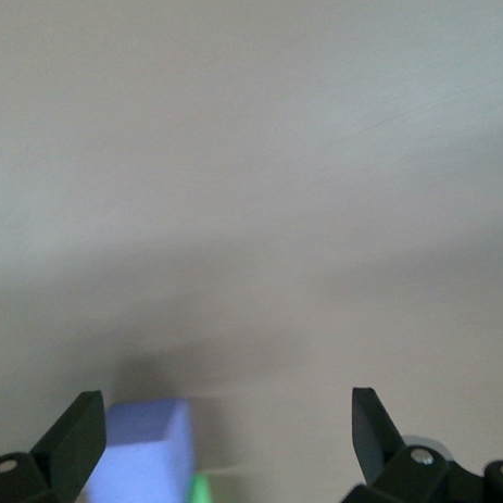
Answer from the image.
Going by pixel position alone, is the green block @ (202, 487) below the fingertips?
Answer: Yes.
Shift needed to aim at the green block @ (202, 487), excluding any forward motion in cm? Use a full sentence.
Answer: To aim the arm at the green block @ (202, 487), jog it 3.1 cm left and 15.3 cm down.
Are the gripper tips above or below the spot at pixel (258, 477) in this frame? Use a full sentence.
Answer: In the frame, the gripper tips are above the spot at pixel (258, 477).
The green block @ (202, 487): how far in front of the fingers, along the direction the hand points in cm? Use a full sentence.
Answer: The forward distance from the fingertips along the gripper's pointing direction to the green block @ (202, 487) is 15.3 cm.
